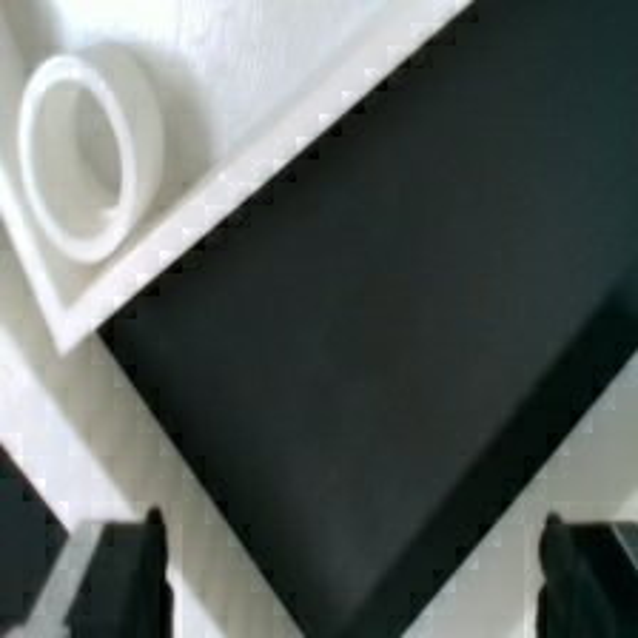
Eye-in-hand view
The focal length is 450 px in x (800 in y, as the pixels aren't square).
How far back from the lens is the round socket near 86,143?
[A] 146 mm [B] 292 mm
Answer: A
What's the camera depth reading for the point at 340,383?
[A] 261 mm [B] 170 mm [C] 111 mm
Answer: B
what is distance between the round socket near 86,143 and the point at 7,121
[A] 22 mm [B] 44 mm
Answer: A
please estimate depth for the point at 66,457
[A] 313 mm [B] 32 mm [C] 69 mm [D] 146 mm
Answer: D
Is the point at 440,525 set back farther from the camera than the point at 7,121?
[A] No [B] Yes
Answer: B
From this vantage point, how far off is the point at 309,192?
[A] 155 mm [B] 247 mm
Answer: A
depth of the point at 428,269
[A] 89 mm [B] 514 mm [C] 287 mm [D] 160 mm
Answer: D
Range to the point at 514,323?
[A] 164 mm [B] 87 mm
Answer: A
